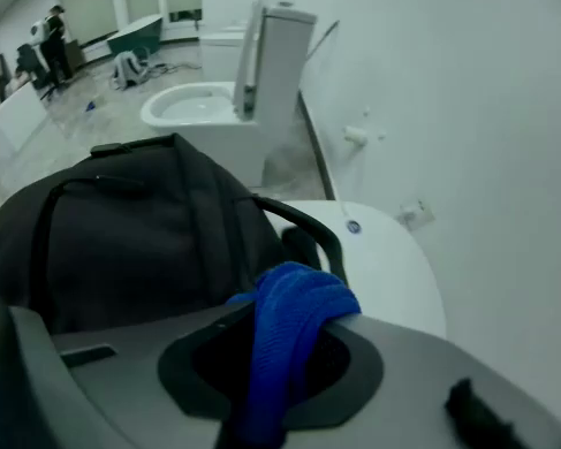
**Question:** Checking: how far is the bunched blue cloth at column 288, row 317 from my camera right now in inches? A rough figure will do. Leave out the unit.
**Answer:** 3

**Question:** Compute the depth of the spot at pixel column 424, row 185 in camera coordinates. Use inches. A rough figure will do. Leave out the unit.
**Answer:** 14

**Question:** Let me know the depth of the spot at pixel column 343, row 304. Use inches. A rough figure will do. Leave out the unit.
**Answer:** 3

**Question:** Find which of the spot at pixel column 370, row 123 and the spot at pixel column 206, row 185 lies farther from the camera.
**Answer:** spot at pixel column 370, row 123

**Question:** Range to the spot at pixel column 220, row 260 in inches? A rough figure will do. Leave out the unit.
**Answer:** 4

